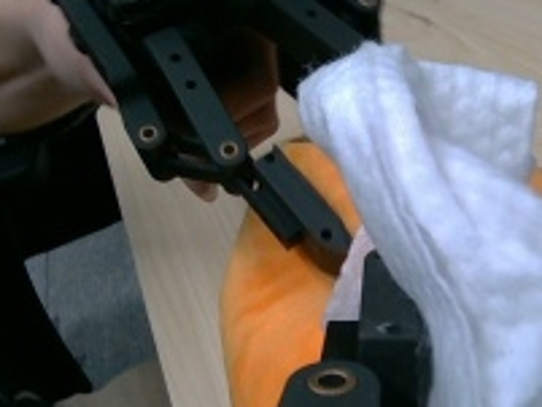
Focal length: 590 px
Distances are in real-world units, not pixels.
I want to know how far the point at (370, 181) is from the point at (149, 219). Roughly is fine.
~32 cm

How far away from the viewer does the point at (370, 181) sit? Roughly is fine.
~8 cm

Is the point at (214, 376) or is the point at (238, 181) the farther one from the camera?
the point at (214, 376)

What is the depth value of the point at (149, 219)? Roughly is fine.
~39 cm

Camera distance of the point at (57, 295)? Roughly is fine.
~168 cm

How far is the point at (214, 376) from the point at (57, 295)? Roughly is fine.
~152 cm

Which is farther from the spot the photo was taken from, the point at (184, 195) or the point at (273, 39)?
the point at (184, 195)

